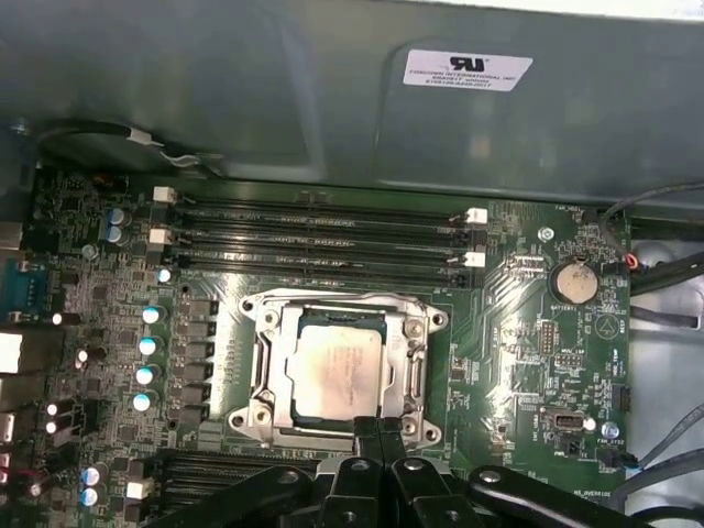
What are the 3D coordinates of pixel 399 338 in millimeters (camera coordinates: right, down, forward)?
(24, 33, 208)

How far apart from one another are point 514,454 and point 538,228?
11.2 cm

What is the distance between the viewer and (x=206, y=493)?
0.674ft

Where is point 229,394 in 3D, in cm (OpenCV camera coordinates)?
(-5.8, 6.1, 21.2)

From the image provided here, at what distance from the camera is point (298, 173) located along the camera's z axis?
213mm

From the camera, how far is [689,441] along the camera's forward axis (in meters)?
0.225

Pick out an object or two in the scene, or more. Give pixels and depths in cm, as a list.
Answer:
- green circuit board (528, 331): 21.5 cm
- cpu cover (409, 364): 20.7 cm

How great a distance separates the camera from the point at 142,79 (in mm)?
131

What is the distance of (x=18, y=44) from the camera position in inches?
4.55

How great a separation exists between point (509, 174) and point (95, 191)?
20.2 centimetres

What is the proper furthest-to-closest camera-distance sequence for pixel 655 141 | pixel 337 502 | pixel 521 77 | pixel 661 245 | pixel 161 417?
pixel 661 245, pixel 161 417, pixel 655 141, pixel 521 77, pixel 337 502

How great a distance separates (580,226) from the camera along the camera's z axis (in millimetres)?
220

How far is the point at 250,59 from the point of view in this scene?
0.115m

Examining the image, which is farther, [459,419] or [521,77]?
[459,419]

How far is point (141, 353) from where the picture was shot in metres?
0.213

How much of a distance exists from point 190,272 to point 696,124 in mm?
207

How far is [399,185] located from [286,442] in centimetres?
13.6

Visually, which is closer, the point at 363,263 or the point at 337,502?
the point at 337,502
